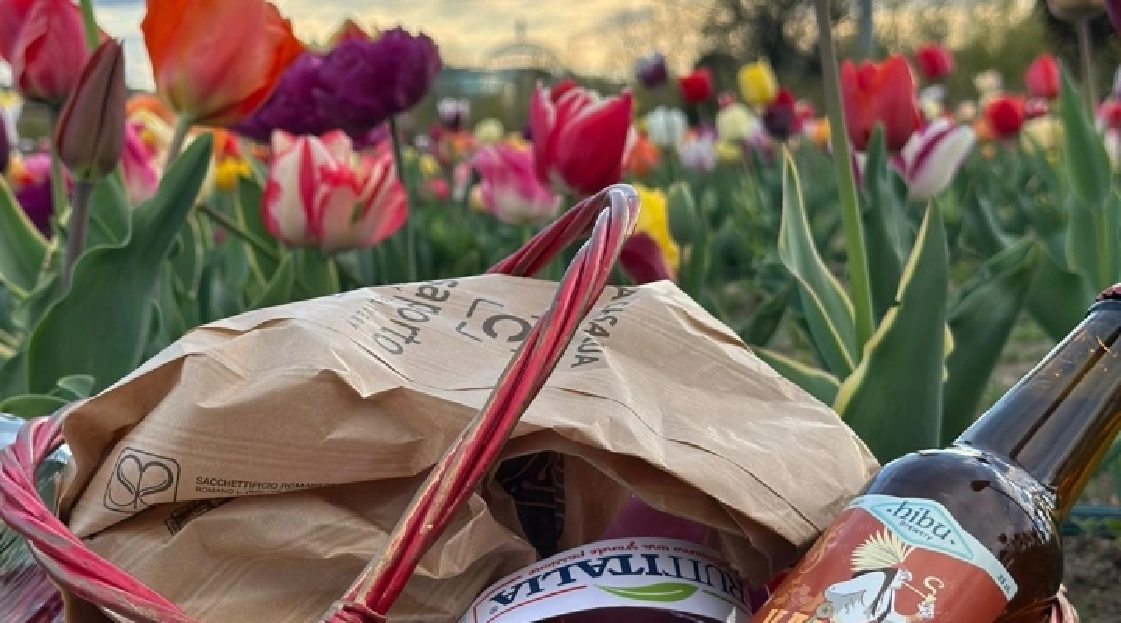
Quick check: how far is the purple tulip at (376, 80) from the flower stem at (410, 201)? Use inches. A rough figure will do. Answer in JSON. Answer: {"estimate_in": 5}
Quick check: how far is the tulip bud at (95, 116) from pixel (22, 35)? Use inches. A rough figure will do. Answer in JSON. Answer: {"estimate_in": 3}
Quick check: how far is the pink tulip at (332, 193) from pixel (643, 482)? Use inches. A rough figure will do. Answer in JSON. Answer: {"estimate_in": 15}
Quick check: how far is pixel (158, 399) from pixel (14, 263)? Use inches. A rough figure will do. Answer in JSON. Answer: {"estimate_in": 15}
I'd like the distance from the camera to the flower stem at (410, 201). Use inches. A rough figure will do. Answer in JSON. Answer: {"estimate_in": 42}
Work out how far the pink tulip at (332, 193) is from the camera's viewpoint. Use inches. A rough figure will do. Answer in JSON. Answer: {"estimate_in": 36}
